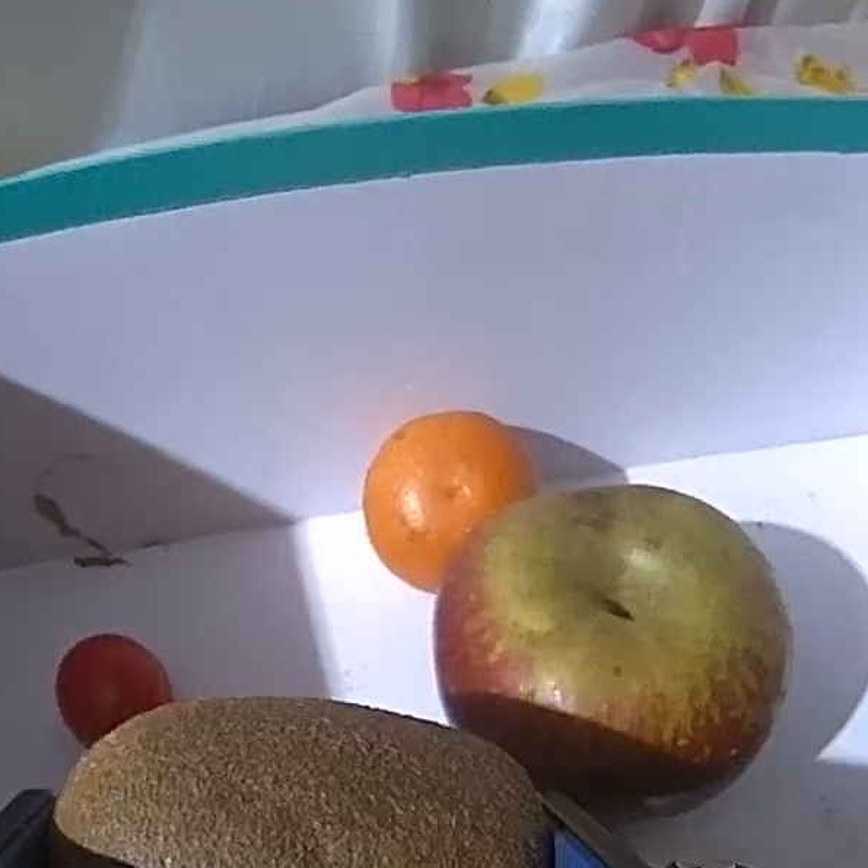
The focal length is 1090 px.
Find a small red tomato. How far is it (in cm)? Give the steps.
Location: (111, 677)
Opposite edges: (59, 707), (153, 655)
Size in the image = √((153 − 59)² + (707 − 655)²) = 107 px
True size ≈ 2.4 cm
Distance = focal length × true size / size in the image = 1090 × 2.4 / 107 = 24.4 cm
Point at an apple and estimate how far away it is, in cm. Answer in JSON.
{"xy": [606, 630], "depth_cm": 18.5}
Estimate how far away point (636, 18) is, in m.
0.437
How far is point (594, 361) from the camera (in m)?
0.252
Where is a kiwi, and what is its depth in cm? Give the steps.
Location: (314, 854)
Opposite edges: (55, 840), (547, 865)
Size in the image = √((547 − 55)² + (865 − 840)²) = 493 px
True size ≈ 5.8 cm
Distance = focal length × true size / size in the image = 1090 × 5.8 / 493 = 12.8 cm
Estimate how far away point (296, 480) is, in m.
0.268
